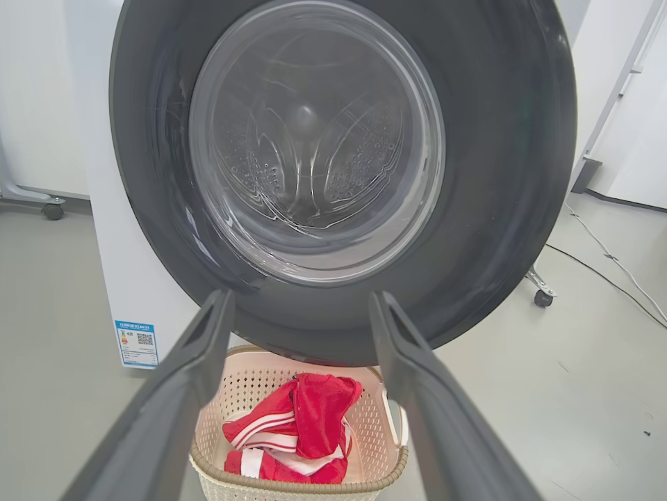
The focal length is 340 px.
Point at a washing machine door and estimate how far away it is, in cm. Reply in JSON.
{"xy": [488, 175], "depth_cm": 28.1}
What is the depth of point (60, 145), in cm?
98.0
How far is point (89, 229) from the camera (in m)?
1.066
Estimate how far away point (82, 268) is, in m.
0.894
